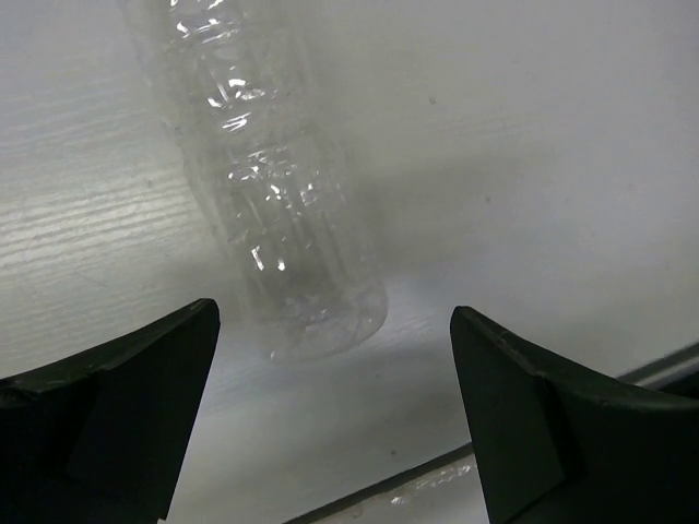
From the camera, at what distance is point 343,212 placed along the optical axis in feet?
0.719

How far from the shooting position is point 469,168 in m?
0.234

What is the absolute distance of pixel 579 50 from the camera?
0.244 metres

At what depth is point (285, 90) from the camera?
0.206 metres

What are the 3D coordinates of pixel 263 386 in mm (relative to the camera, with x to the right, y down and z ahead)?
(-44, 61, 218)

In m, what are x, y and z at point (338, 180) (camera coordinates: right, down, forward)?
(-0.006, -0.043, 0.217)

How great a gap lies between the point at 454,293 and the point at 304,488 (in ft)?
0.438

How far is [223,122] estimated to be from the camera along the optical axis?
20.0cm

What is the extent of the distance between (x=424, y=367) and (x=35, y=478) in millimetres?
197

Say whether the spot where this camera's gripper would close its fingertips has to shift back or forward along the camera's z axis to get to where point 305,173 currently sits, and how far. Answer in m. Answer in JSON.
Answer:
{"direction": "forward", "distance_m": 0.063}

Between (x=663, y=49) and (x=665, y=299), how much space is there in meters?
0.156

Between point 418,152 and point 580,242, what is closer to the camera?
point 418,152

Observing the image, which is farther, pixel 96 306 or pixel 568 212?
pixel 568 212

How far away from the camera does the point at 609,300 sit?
26.7 cm

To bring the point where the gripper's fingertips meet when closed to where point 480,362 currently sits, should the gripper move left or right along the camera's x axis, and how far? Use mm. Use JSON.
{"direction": "right", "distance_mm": 42}

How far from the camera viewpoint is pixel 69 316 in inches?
7.57

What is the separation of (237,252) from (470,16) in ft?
0.570

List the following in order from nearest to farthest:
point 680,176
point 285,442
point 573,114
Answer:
point 285,442 < point 573,114 < point 680,176

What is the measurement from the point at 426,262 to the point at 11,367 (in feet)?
0.665

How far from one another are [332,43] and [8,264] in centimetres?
17.9

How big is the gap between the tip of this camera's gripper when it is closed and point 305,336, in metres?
0.076

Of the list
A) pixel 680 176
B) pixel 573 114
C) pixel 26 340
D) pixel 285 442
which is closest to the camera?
pixel 26 340

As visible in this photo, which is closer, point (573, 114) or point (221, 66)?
point (221, 66)

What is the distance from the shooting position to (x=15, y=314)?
187 mm

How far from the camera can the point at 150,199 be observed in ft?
0.643

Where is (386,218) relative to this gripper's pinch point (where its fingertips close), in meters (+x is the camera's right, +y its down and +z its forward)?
(0.025, -0.041, 0.076)

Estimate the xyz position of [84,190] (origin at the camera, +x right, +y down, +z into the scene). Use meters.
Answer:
(-0.118, -0.034, 0.189)
